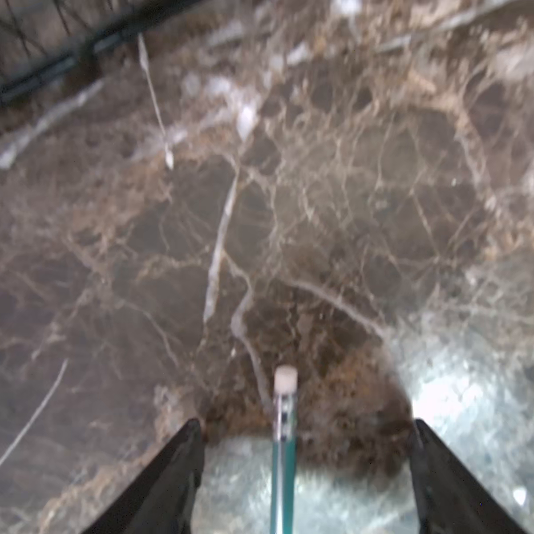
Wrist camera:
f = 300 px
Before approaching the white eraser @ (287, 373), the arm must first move 0.005 metres left and 0.017 metres up.
